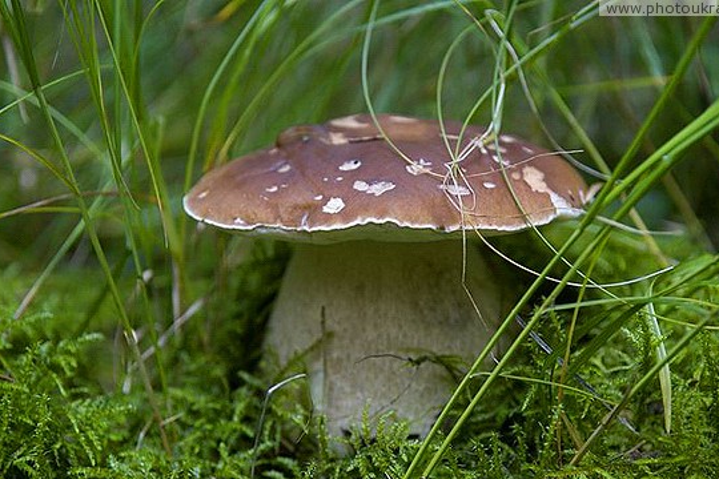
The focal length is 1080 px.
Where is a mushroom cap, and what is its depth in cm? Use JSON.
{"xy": [388, 182], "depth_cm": 29.3}
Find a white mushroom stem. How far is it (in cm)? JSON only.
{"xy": [382, 325], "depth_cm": 33.2}
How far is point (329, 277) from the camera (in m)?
0.336
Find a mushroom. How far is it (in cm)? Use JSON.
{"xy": [384, 250], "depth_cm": 33.0}
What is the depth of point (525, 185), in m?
0.305
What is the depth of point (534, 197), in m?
0.302
